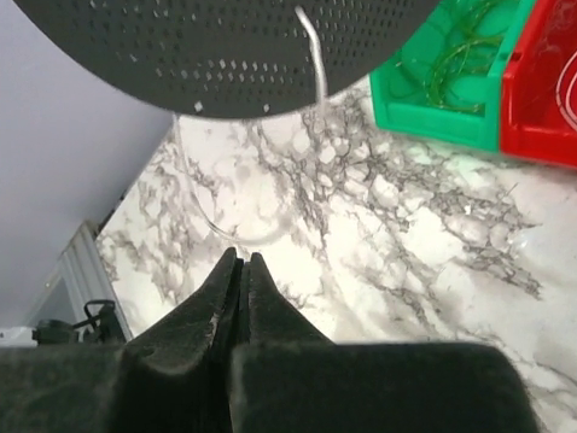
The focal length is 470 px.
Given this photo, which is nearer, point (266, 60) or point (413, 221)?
point (266, 60)

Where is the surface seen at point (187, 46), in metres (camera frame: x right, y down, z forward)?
(-0.033, -0.055, 0.149)

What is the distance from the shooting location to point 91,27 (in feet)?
0.427

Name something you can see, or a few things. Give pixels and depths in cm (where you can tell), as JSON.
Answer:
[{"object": "red bin", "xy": [552, 142], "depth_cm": 35.0}, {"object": "loose strand", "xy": [313, 52]}]

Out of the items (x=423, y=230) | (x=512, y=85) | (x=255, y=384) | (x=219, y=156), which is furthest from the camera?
(x=219, y=156)

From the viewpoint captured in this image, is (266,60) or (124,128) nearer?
(266,60)

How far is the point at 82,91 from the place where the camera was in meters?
0.689

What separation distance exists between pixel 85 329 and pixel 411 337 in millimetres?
501

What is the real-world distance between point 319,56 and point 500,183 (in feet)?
0.923

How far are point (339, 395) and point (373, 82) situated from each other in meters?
0.433

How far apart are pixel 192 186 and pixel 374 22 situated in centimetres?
50.7

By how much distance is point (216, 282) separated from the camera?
0.371 ft

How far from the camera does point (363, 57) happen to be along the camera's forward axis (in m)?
0.195

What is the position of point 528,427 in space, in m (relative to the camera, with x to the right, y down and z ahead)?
(0.016, 0.014, 0.032)

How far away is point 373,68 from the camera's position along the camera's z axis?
20.2 centimetres

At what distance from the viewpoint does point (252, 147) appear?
24.09 inches

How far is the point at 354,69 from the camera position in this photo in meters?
0.196

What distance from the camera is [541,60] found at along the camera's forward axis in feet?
1.186
